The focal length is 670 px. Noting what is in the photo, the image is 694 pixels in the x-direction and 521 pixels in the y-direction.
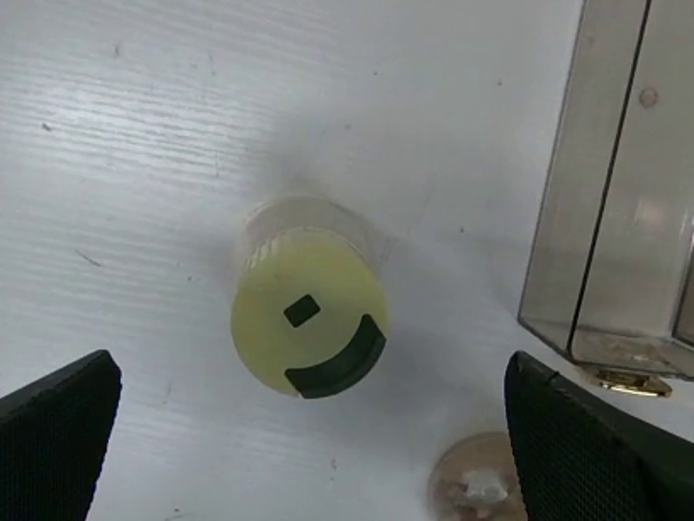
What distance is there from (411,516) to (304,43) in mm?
225

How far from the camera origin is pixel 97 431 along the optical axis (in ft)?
0.440

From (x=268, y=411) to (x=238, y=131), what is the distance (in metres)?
0.127

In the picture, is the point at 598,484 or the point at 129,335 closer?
the point at 598,484

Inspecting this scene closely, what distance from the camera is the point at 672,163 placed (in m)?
0.309

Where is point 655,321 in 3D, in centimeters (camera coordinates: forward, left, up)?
(31.9, -14.8, -2.9)

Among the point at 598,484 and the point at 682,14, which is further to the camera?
the point at 682,14

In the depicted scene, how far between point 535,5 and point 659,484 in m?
0.259

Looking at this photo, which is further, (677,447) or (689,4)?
(689,4)

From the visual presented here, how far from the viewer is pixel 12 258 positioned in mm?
284

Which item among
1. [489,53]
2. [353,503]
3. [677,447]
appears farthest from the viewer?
[353,503]

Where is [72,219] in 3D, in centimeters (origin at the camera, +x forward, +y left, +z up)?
(28.4, 11.8, 1.7)

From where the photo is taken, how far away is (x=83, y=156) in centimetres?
28.1

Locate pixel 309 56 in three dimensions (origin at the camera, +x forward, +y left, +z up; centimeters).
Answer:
(28.6, 1.6, 8.6)

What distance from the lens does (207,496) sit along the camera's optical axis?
0.308 metres

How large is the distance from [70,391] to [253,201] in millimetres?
178

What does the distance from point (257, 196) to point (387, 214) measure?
0.191ft

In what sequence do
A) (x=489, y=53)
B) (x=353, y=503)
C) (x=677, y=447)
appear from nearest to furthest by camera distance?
(x=677, y=447) < (x=489, y=53) < (x=353, y=503)

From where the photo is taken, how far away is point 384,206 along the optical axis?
0.298 m

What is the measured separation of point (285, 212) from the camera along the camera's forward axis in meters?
0.291

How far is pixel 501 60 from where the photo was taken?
0.295 meters

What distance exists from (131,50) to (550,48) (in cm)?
18.0

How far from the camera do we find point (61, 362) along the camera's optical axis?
0.959 feet
